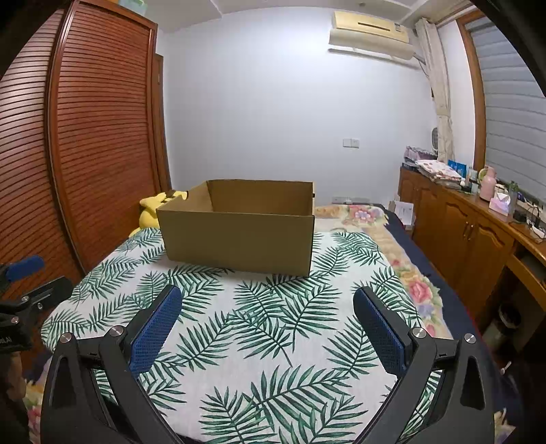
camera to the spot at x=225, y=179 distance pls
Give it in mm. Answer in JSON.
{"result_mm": 580}
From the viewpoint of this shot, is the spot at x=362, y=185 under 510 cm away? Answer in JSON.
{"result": true}
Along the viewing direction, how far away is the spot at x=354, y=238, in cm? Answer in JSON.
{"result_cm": 51.1}
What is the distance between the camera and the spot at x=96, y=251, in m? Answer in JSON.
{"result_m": 0.718}
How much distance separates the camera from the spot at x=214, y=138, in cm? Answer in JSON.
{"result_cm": 201.4}
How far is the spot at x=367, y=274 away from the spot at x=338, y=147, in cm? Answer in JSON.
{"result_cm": 185.9}
